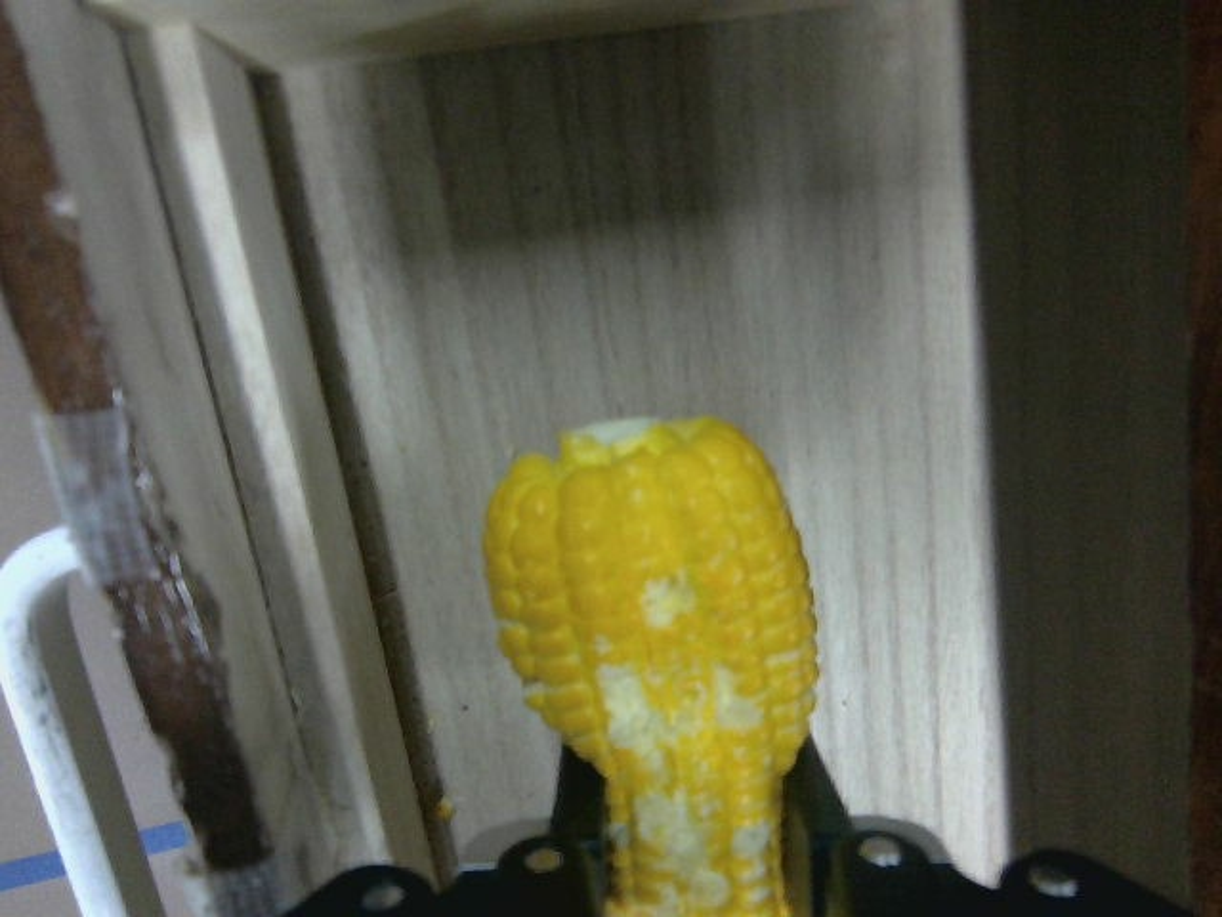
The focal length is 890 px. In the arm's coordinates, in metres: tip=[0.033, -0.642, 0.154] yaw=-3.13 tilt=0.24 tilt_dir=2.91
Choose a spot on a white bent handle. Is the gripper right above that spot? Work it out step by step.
White bent handle: pixel (44, 679)
Going straight down, the gripper lands at: (684, 779)
Offset right in the image: about -0.104 m
Offset up in the image: about 0.028 m
Image right, in the arm's axes = (cos(yaw), sin(yaw)) = (cos(-3.13), sin(-3.13)) = (-1.000, -0.012)
Image up, in the arm's axes = (-sin(yaw), cos(yaw)) = (0.012, -1.000)
Move = offset right * image right + offset up * image up = -0.104 * (-1.000, -0.012) + 0.028 * (0.012, -1.000) = (0.104, -0.027) m
Goal = tip + move = (0.033, -0.642) + (0.104, -0.027) = (0.137, -0.669) m
Length of the move = sqrt(0.104^2 + (-0.027)^2) = 0.107 m
Lined up (within 0.02 m)? 0.107 >= 0.02, so no
